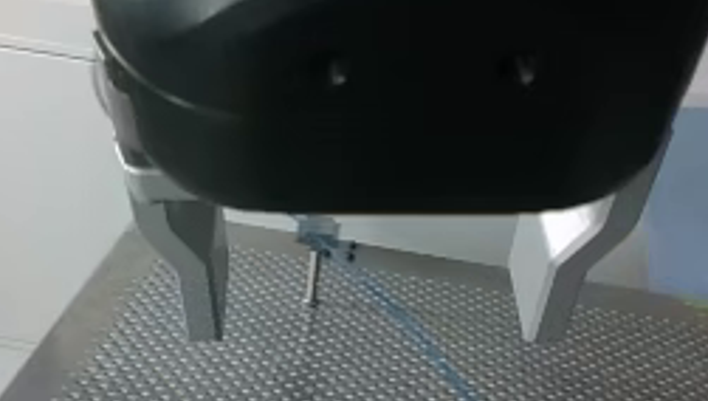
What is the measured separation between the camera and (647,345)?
0.976 meters

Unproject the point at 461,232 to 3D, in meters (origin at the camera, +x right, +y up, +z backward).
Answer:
(0.160, -0.049, -1.288)

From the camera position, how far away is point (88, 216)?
1.683 metres

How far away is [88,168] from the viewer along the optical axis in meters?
1.634

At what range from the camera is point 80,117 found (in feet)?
5.215

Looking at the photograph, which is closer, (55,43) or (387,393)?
(387,393)

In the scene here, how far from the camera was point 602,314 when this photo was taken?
1.022m

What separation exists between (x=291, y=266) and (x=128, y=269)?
0.194 metres

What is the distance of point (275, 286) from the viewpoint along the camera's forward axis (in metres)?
0.988

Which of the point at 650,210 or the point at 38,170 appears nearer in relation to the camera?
the point at 650,210

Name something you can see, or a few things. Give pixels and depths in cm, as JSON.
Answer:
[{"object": "clip", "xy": [311, 266], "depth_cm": 98.4}]

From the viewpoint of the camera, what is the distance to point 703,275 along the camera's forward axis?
3.774 ft

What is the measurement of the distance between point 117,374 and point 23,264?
105.4cm

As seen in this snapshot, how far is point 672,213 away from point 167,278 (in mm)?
730

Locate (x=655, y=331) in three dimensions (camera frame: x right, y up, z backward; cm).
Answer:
(34.8, -15.2, -100.3)

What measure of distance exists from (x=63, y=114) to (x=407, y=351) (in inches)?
38.00

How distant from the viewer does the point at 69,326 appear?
0.867 m

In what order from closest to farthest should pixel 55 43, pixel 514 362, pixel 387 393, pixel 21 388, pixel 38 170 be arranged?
pixel 21 388
pixel 387 393
pixel 514 362
pixel 55 43
pixel 38 170
